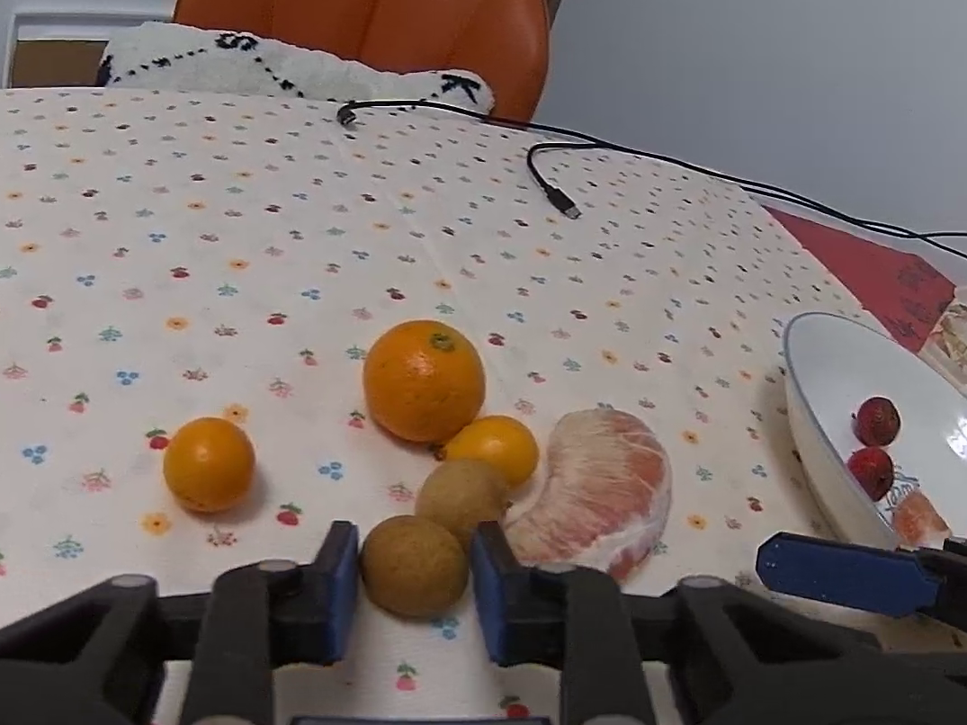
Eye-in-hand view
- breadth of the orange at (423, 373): 3.7 cm
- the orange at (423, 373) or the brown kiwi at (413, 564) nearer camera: The brown kiwi
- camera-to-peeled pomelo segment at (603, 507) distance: 19.0 cm
